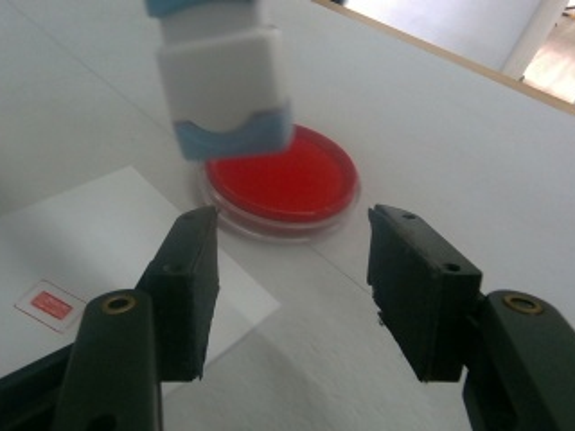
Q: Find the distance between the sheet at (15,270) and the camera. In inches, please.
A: 5.4 in.
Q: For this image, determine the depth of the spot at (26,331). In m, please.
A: 0.122 m.
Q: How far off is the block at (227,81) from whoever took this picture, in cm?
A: 7.6 cm.
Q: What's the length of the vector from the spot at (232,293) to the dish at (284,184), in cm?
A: 6.0 cm.
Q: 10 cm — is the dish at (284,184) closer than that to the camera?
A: Nope.
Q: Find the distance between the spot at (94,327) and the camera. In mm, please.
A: 58 mm.
